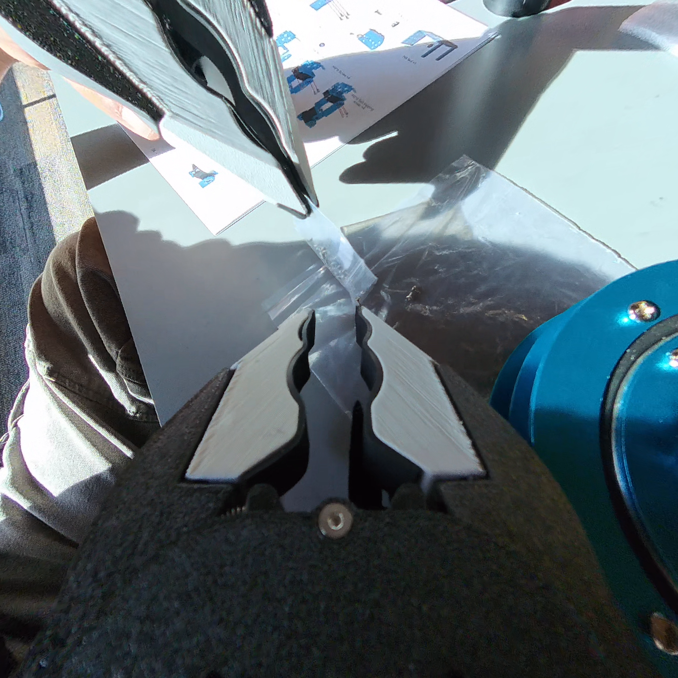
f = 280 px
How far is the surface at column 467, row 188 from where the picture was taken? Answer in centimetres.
19.0 centimetres
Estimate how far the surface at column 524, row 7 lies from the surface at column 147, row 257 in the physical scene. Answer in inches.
14.2 inches
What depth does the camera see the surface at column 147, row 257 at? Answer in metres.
0.196 metres
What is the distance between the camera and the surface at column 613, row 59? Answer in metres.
0.214 metres
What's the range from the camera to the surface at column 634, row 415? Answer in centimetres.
7.0 centimetres
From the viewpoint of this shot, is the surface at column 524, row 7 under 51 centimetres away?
yes
